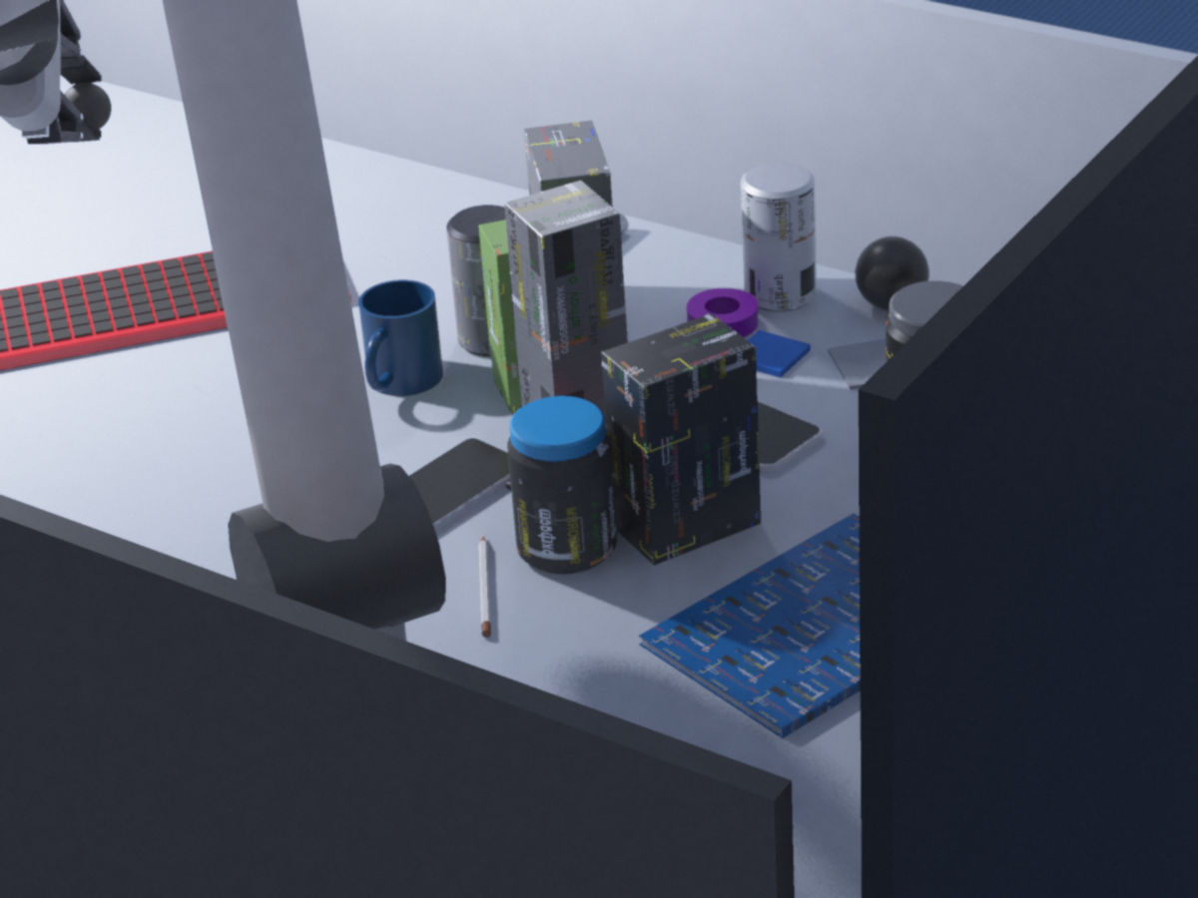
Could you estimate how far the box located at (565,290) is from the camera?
Roughly 2.2 meters from the viewpoint.
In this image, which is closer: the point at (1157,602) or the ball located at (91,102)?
That's the point at (1157,602).
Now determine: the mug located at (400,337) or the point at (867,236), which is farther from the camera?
It would be the point at (867,236).
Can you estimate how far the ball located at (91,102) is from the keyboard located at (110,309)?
That's roughly 0.4 meters.
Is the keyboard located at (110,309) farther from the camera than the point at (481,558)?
yes
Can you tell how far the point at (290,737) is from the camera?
The point at (290,737) sits about 1.7 meters away.
